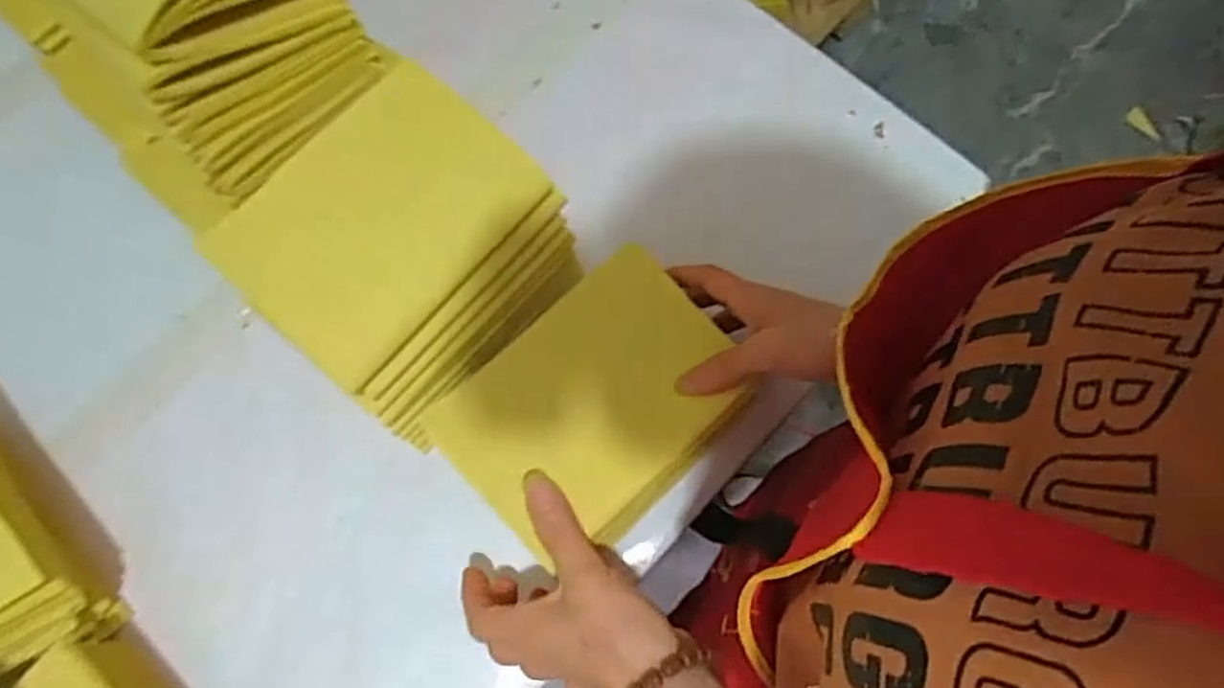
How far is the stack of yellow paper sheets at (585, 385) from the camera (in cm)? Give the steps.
Edges: (495, 512), (708, 316)
True size: about 16.1 cm
Apparent size = sqrt((708 - 495)^2 + (512 - 316)^2) = 289 px
Focal length: about 750 px
Depth = focal length * true size / apparent size = 750 * 16.1 / 289 = 41.8 cm
